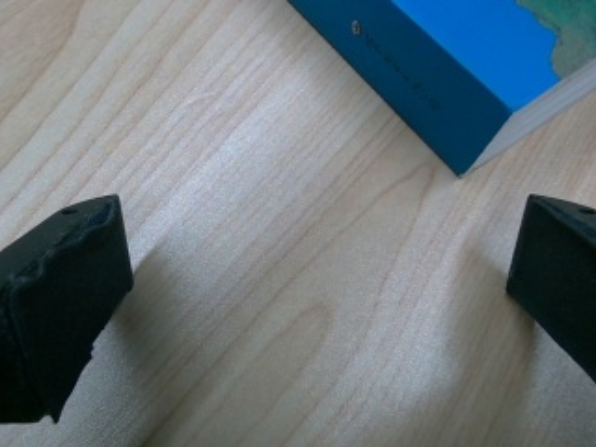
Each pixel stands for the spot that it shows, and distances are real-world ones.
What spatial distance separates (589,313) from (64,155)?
12.4cm

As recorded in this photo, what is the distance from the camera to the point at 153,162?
0.353ft

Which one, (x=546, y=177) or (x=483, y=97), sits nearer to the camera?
(x=483, y=97)

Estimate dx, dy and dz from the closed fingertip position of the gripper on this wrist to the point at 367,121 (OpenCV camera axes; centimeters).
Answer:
(1.2, -3.6, 0.0)

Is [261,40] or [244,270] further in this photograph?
[261,40]

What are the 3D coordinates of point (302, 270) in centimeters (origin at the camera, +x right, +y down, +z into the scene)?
(0.1, 1.1, 9.7)

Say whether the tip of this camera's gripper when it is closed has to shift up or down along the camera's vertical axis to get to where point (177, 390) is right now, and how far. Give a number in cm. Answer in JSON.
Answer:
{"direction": "down", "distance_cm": 2.8}

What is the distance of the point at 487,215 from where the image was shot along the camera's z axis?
4.09 inches

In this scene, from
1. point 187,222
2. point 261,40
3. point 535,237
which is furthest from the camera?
point 261,40

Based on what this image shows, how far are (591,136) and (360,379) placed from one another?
3.69 inches

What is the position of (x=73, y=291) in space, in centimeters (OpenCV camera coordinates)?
(-3.7, 1.1, 6.6)

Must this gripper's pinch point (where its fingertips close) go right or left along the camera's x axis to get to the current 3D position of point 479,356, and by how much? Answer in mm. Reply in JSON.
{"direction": "right", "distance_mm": 33}

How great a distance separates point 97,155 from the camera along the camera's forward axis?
0.355 feet

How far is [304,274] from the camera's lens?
0.097 m

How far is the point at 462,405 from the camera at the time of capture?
0.086 metres

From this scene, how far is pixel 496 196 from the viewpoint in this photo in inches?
4.17

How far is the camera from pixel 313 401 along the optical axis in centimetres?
8.6

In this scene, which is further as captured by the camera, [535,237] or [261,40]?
[261,40]

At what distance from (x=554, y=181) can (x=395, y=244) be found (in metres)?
0.048

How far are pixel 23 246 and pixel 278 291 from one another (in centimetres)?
5.2

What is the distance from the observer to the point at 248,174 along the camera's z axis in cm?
10.7

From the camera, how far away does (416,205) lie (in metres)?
0.104

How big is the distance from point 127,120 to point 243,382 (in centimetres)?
7.7

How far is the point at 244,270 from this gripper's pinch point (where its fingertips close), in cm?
2.7

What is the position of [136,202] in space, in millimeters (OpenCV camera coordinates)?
(-41, -5, 103)

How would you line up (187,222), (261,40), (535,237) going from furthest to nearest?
1. (261,40)
2. (187,222)
3. (535,237)

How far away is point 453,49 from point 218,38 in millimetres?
73
